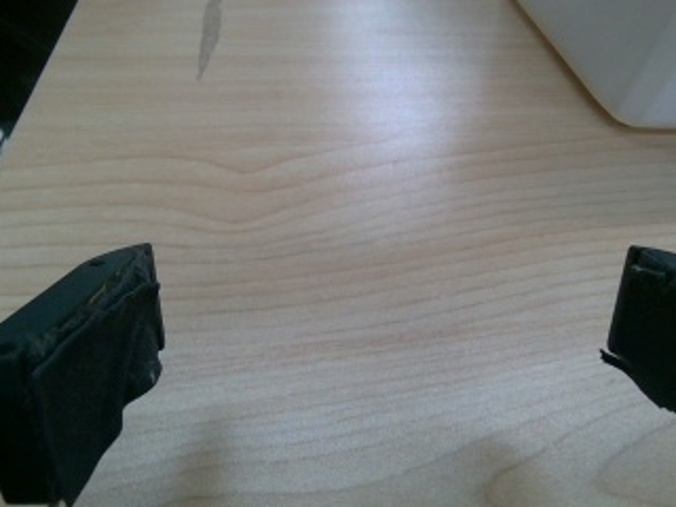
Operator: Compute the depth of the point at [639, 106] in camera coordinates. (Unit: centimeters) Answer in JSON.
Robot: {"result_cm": 18.3}
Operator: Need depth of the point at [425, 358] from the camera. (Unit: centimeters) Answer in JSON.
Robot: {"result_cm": 12.4}
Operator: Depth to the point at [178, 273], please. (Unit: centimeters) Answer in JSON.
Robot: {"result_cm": 13.6}
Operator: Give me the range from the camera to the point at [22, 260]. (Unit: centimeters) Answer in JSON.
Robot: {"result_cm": 13.5}
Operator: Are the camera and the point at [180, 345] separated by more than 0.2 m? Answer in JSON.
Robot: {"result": false}
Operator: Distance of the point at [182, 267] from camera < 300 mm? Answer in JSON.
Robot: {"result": true}
